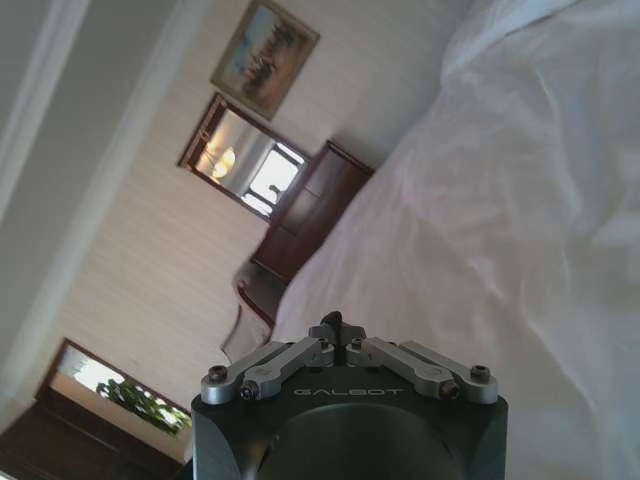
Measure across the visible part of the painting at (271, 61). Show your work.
Real size ≈ 59.5 cm
Endpoints: (232, 38), (295, 75)
Size in the image = √((295 - 232)² + (75 - 38)²) = 73 px
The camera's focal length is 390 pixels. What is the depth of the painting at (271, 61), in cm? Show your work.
Distance from the camera = focal length · real size / size in the image = 390 · 59.5 / 73 = 317.9 cm
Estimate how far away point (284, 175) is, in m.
3.452
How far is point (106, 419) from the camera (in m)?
4.545
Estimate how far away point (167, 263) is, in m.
3.819
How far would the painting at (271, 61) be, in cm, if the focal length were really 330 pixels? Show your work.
Distance from the camera = focal length · real size / size in the image = 330 · 59.5 / 73 = 269.0 cm
